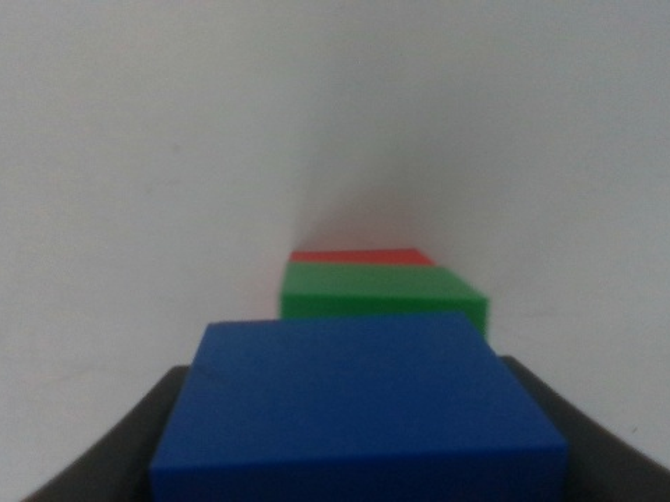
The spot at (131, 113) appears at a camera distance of 0.242 m.
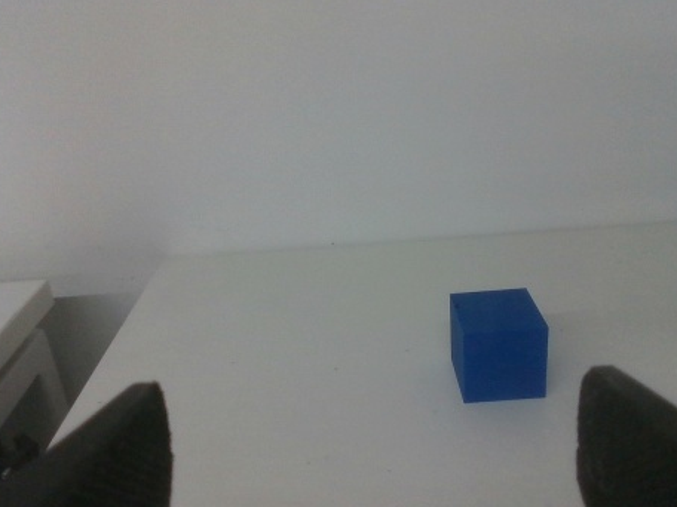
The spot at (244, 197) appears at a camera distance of 0.647 m.
